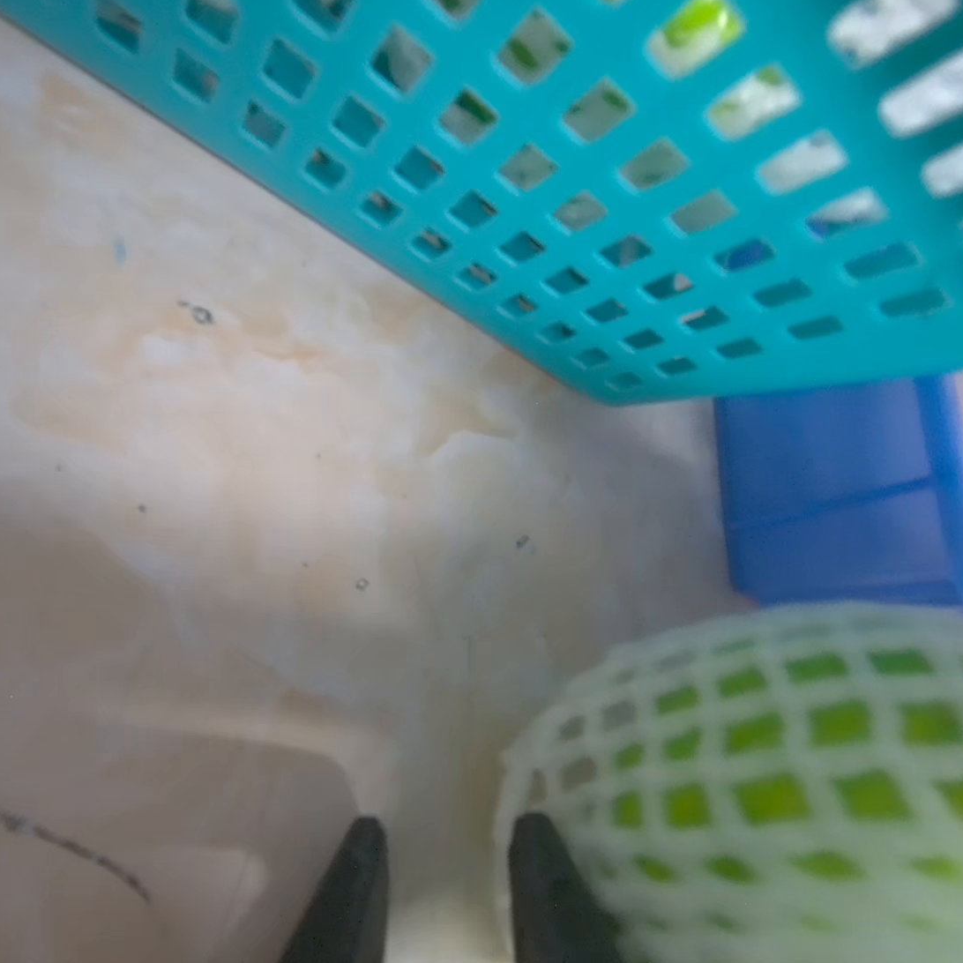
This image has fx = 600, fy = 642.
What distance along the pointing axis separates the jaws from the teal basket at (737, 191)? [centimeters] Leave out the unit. 2.8
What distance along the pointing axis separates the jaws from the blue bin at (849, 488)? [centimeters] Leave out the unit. 7.6
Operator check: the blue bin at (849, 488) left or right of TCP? right
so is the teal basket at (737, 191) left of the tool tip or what no
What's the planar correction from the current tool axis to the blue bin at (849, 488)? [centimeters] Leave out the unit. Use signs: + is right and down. (10.4, -2.5)
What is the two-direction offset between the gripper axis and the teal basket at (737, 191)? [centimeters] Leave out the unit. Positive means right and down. (4.0, -8.8)
